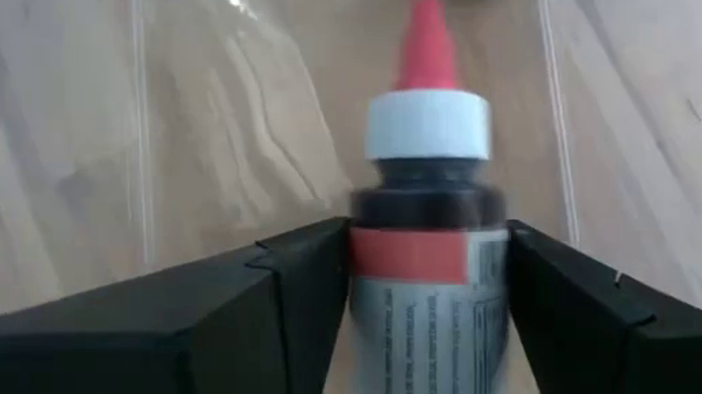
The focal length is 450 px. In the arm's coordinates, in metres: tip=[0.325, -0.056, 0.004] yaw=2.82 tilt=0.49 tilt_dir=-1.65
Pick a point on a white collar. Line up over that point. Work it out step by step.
White collar: pixel (428, 127)
Where the gripper would land: (432, 235)
Gap right in the picture ≈ 0.000 m
Gap up in the picture ≈ 0.023 m
Picture right, in the arm's axes = (cos(yaw), sin(yaw)) = (cos(2.82), sin(2.82)) = (-0.949, 0.316)
Picture up, in the arm's axes = (-sin(yaw), cos(yaw)) = (-0.316, -0.949)
Move = gap right * picture right + gap up * picture up = 0.000 * (-0.949, 0.316) + 0.023 * (-0.316, -0.949) = (-0.007, -0.022) m
Target = tip + move = (0.325, -0.056) + (-0.007, -0.022) = (0.318, -0.078) m
Distance to move = sqrt((-0.007)^2 + (-0.022)^2) = 0.023 m
Lined up to begin with (within 0.02 m)? 0.023 >= 0.02, so no
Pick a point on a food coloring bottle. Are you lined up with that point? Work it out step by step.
Food coloring bottle: pixel (428, 206)
Where the gripper would land: (432, 235)
Gap right in the picture ≈ 0.000 m
Gap up in the picture ≈ 0.006 m
Picture right, in the arm's axes = (cos(yaw), sin(yaw)) = (cos(2.82), sin(2.82)) = (-0.949, 0.316)
Picture up, in the arm's axes = (-sin(yaw), cos(yaw)) = (-0.316, -0.949)
Move = gap right * picture right + gap up * picture up = 0.000 * (-0.949, 0.316) + 0.006 * (-0.316, -0.949) = (-0.002, -0.006) m
Target = tip + move = (0.325, -0.056) + (-0.002, -0.006) = (0.323, -0.062) m
Distance to move = sqrt((-0.002)^2 + (-0.006)^2) = 0.006 m
Lined up (within 0.02 m)? 0.006 < 0.02, so yes
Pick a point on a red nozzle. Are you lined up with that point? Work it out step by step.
Red nozzle: pixel (424, 44)
Where the gripper would land: (432, 235)
Gap right in the picture ≈ 0.000 m
Gap up in the picture ≈ 0.042 m
Picture right, in the arm's axes = (cos(yaw), sin(yaw)) = (cos(2.82), sin(2.82)) = (-0.949, 0.316)
Picture up, in the arm's axes = (-sin(yaw), cos(yaw)) = (-0.316, -0.949)
Move = gap right * picture right + gap up * picture up = 0.000 * (-0.949, 0.316) + 0.042 * (-0.316, -0.949) = (-0.013, -0.040) m
Target = tip + move = (0.325, -0.056) + (-0.013, -0.040) = (0.312, -0.096) m
Distance to move = sqrt((-0.013)^2 + (-0.040)^2) = 0.042 m
Lined up (within 0.02 m)? 0.042 >= 0.02, so no
